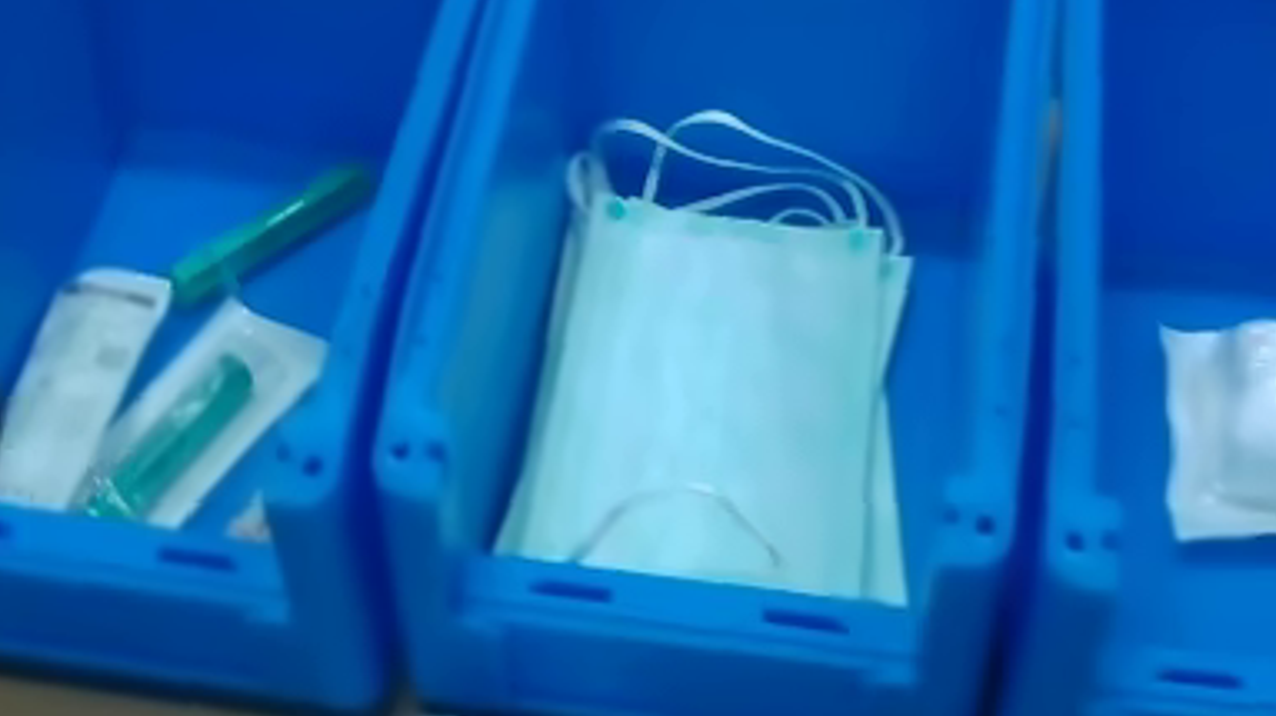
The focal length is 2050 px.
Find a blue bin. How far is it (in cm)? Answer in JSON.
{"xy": [864, 14], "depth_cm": 61.7}
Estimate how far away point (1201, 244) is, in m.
0.654
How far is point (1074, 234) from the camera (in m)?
0.514
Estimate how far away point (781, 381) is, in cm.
62.3
